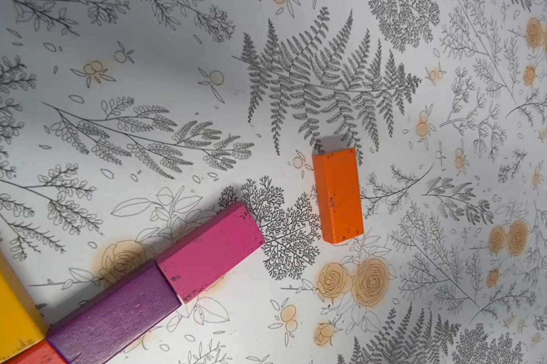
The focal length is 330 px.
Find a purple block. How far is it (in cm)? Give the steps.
Location: (133, 304)
Edge pixels: (97, 295), (131, 341)
Span in the image = sqrt((131 - 97)^2 + (341 - 295)^2) = 57 px
Physical span ≈ 3.0 cm
Depth = focal length * physical span / span in the image = 330 * 3.0 / 57 = 17.4 cm
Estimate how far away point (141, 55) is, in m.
0.18
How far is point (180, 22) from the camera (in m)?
0.18
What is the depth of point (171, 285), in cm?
18.5
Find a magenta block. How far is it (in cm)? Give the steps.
Location: (203, 256)
Edge pixels: (169, 282), (253, 219)
Span in the image = sqrt((253 - 169)^2 + (282 - 219)^2) = 105 px
Physical span ≈ 6.0 cm
Depth = focal length * physical span / span in the image = 330 * 6.0 / 105 = 18.9 cm
